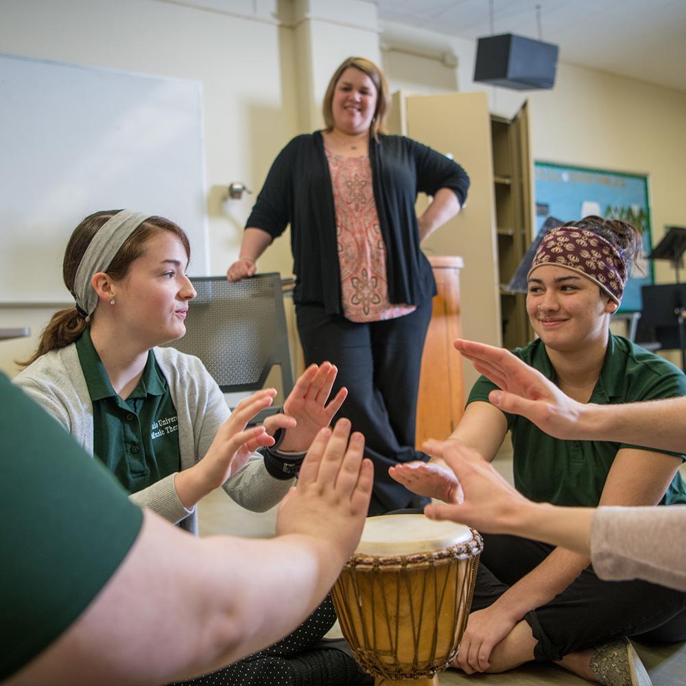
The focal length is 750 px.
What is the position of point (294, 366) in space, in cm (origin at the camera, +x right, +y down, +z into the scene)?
(-31, 15, 482)

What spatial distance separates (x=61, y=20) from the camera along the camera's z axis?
4051mm

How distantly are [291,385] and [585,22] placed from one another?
4.41 meters

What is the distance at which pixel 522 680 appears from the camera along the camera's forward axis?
168 centimetres

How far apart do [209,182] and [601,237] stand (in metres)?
3.07

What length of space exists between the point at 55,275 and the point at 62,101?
0.92 metres

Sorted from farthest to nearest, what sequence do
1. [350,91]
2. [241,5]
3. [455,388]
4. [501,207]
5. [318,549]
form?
[501,207] → [241,5] → [455,388] → [350,91] → [318,549]

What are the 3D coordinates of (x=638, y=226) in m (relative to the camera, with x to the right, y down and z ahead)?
(2.81, -1.11, 7.16)

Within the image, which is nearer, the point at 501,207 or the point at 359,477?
the point at 359,477

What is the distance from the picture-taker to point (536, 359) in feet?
6.20

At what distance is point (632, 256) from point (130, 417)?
130 centimetres

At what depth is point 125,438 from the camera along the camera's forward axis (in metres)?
1.57

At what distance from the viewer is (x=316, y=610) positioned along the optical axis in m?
1.64

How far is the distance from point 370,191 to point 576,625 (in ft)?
5.78

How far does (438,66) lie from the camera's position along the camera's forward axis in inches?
230

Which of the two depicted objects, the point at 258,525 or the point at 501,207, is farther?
the point at 501,207

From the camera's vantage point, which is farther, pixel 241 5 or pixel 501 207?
pixel 501 207

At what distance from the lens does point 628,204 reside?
7133mm

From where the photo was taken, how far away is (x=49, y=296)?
3895mm

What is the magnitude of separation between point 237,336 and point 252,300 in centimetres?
16

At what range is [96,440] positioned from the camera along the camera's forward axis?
1.54 meters

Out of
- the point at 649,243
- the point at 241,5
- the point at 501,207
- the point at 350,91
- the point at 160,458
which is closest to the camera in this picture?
the point at 160,458

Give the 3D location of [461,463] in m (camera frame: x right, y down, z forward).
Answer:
(0.16, 0.16, 1.00)
